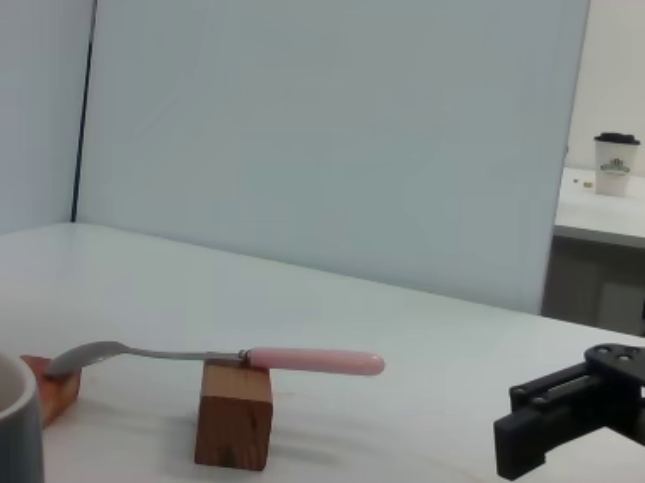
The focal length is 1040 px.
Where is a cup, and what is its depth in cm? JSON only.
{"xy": [618, 149], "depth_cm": 175.0}
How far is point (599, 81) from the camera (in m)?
1.908
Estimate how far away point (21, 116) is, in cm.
82.6
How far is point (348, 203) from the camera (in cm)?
83.1
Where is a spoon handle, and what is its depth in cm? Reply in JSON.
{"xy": [345, 362], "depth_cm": 46.9}
